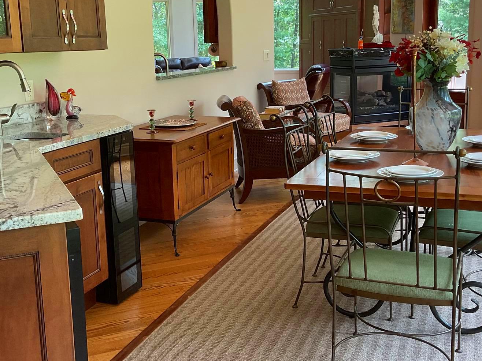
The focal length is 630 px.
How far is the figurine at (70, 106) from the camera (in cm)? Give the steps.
Edge pixels: (68, 88), (77, 119)
Actual span ≈ 19.1 cm
Span in pixels = sqrt((77 - 68)^2 + (119 - 88)^2) = 32 px
Depth = focal length * actual span / span in pixels = 630 * 19.1 / 32 = 376.0 cm
